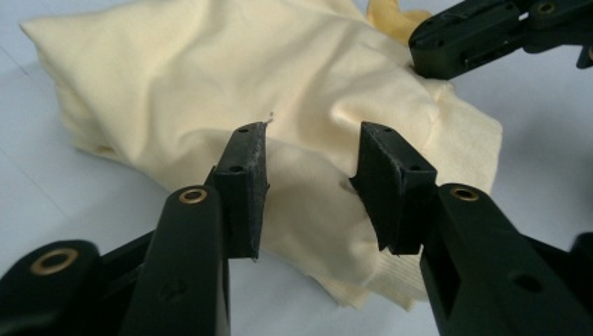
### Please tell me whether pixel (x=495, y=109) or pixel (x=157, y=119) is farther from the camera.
Pixel (x=495, y=109), I'd say.

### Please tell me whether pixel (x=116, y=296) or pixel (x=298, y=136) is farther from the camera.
Pixel (x=298, y=136), I'd say.

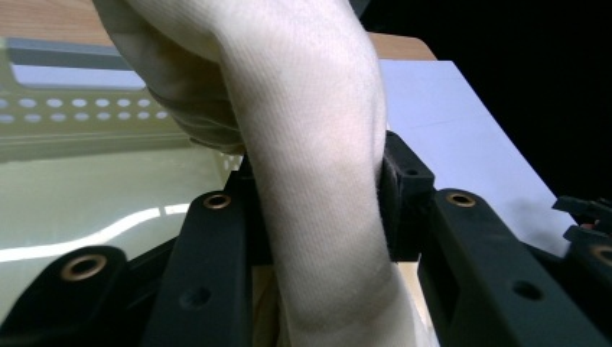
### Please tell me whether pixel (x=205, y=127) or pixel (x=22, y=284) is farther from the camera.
Pixel (x=22, y=284), I'd say.

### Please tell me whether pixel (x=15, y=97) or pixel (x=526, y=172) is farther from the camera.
Pixel (x=526, y=172), I'd say.

